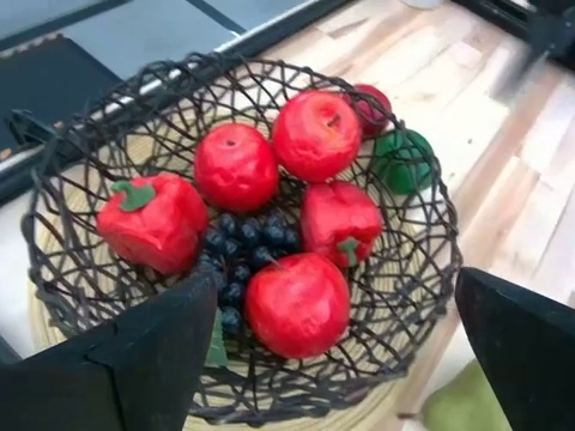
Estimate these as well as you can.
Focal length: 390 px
The z-distance from the camera to point (276, 368) is 31.1 cm.
Measured from the camera, point (177, 20) is 186.4 cm away.
The distance from the camera to point (110, 169) comes out to 32.9 cm.
Of point (194, 238) and point (46, 37), the one nearer the lens is point (194, 238).
In camera coordinates, point (361, 50) has a depth of 58.6 cm.
